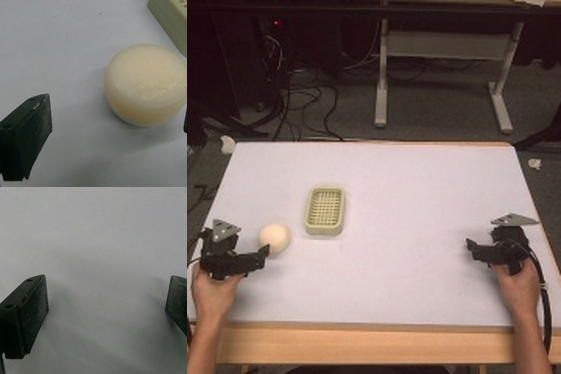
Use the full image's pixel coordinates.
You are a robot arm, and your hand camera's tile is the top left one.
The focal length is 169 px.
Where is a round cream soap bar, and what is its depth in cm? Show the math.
Location: (149, 89)
Edge pixels: (116, 54), (175, 113)
Size in pixels = sqrt((175 - 116)^2 + (113 - 54)^2) = 83 px
Real size: about 6.2 cm
Distance from the camera = focal length * real size / size in pixels = 169 * 6.2 / 83 = 12.6 cm
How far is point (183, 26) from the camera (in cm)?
16.8
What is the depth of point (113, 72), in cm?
12.7
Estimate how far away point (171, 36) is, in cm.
19.0
